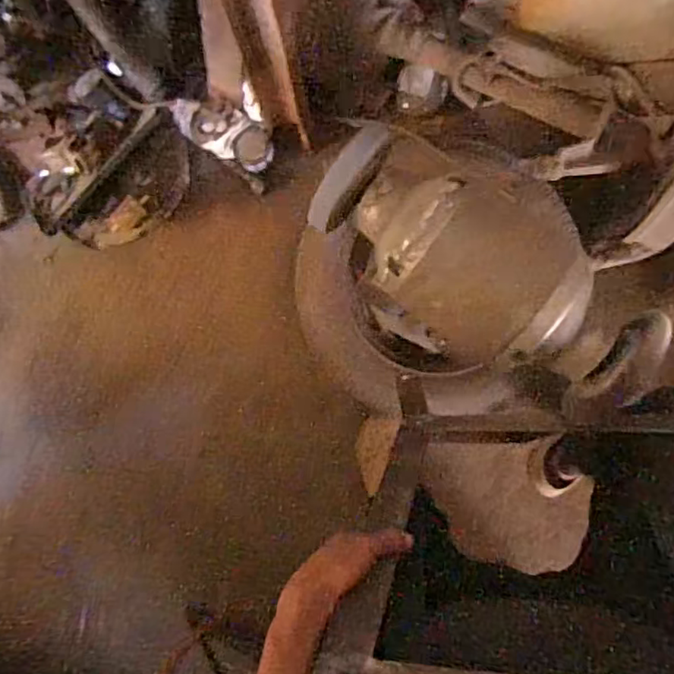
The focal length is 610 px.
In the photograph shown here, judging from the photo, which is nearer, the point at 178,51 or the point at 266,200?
the point at 178,51

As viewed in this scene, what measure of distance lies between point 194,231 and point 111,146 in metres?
0.228

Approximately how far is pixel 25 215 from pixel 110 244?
0.841ft

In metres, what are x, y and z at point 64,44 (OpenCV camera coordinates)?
(-0.502, -0.538, 1.121)

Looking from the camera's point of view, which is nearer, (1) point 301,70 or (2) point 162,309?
(1) point 301,70

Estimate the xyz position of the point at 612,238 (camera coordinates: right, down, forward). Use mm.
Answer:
(446, -159, 988)

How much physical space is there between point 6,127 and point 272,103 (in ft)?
1.864

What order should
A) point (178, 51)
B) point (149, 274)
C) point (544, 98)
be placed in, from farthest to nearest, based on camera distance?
1. point (149, 274)
2. point (178, 51)
3. point (544, 98)

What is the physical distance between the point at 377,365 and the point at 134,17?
29.58 inches

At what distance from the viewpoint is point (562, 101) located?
3.350 ft

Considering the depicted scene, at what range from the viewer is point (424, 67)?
1128mm

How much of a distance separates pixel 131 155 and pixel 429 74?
59.0 cm

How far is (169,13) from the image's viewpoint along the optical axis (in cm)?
109.1

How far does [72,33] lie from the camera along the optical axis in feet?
3.680

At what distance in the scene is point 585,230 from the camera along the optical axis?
100.2 centimetres

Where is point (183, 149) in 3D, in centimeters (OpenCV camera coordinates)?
(-31.1, -38.0, 123.5)

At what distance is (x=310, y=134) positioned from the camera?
1145 mm

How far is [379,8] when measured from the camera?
105.2cm

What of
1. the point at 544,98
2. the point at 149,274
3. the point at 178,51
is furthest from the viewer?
the point at 149,274

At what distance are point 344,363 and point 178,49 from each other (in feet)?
2.164

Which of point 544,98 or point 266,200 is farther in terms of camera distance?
point 266,200

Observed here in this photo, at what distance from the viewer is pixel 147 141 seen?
3.895ft

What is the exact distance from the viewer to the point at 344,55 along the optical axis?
1082 millimetres
